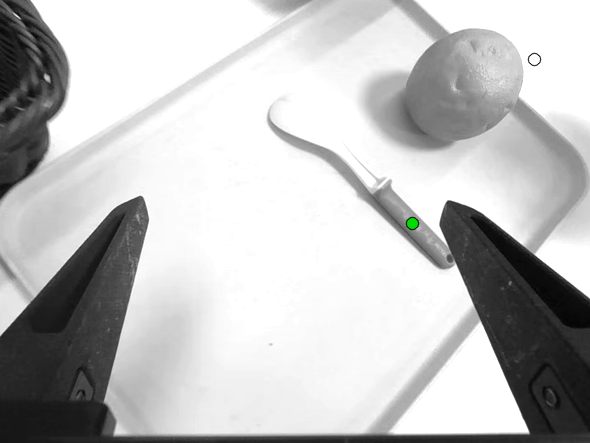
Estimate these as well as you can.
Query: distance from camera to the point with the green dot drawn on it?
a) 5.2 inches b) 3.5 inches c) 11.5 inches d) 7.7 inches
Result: c) 11.5 inches
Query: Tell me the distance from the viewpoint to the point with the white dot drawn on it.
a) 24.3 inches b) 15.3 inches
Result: b) 15.3 inches
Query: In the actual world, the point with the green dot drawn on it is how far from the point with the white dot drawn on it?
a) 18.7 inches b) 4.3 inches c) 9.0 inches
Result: c) 9.0 inches
